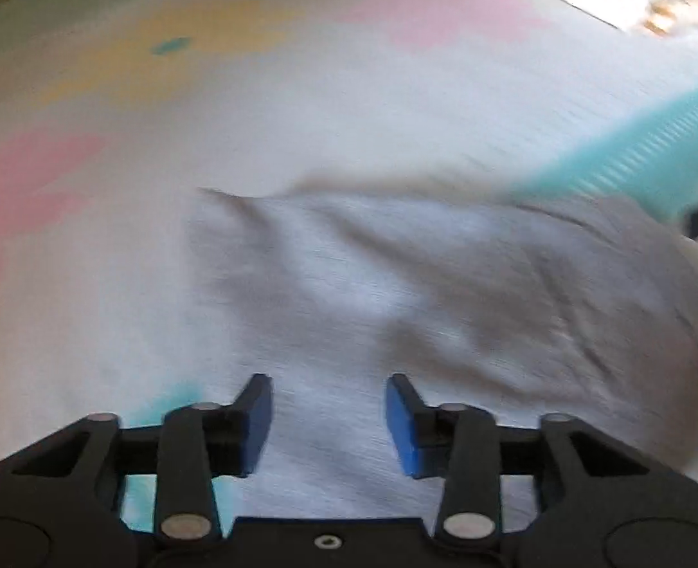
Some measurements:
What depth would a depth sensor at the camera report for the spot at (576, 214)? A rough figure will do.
298 mm
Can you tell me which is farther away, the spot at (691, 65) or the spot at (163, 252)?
the spot at (691, 65)
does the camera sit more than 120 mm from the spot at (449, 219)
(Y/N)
Y
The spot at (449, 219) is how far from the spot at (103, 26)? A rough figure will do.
550 mm
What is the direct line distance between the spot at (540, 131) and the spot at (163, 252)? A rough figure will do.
302 mm
